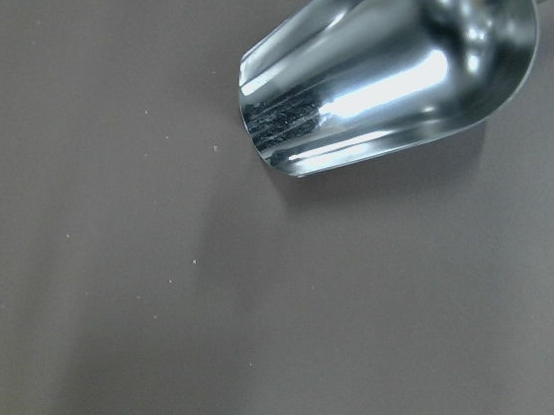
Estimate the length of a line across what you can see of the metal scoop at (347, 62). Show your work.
Physical size: about 14.6 cm
Endpoints: (240, 92), (535, 10)
Size in the image = sqrt((535 - 240)^2 + (92 - 10)^2) = 306 px
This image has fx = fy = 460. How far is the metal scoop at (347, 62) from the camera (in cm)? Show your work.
Distance = focal length * physical size / size in the image = 460 * 14.6 / 306 = 21.9 cm
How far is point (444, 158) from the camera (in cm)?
24.8
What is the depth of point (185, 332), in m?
0.240
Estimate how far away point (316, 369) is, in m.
0.237
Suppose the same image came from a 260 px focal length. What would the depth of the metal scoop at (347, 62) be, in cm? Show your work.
Distance = focal length * physical size / size in the image = 260 * 14.6 / 306 = 12.4 cm
